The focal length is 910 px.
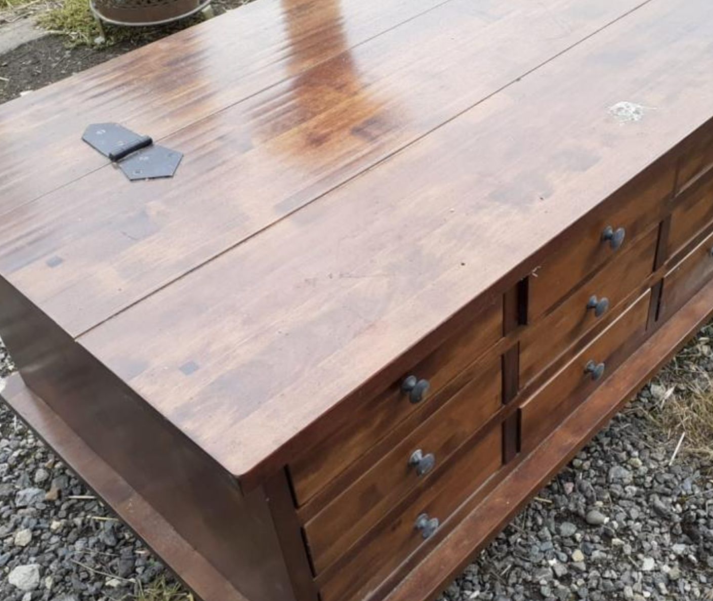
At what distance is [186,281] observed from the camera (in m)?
1.32

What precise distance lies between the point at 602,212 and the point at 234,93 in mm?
748

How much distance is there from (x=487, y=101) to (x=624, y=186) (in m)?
0.34

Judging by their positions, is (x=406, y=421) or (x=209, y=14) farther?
(x=209, y=14)

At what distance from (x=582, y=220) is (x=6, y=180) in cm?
96

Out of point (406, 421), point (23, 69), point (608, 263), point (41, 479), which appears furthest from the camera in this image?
point (23, 69)

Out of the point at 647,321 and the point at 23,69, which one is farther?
the point at 23,69

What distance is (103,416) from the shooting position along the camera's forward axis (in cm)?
159

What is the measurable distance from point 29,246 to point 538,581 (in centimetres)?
108

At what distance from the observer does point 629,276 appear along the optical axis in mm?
1753

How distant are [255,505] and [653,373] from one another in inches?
41.9

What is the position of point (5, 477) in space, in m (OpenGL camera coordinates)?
(-0.76, -0.38, -1.99)

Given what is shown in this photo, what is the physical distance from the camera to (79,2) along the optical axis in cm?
375

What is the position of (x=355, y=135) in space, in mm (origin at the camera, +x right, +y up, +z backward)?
(-1, 289, -1593)

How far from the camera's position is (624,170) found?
146 centimetres

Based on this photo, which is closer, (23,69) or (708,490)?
(708,490)

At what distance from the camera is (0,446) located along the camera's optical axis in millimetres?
2064

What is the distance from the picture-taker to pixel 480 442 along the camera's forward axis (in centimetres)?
160

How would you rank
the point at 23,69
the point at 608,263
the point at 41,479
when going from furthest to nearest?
the point at 23,69 → the point at 41,479 → the point at 608,263

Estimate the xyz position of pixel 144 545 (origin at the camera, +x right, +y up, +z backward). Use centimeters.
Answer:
(-39, -46, -170)

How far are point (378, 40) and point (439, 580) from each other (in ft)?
3.53

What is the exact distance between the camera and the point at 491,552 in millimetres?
1747

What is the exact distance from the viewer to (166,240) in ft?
4.59
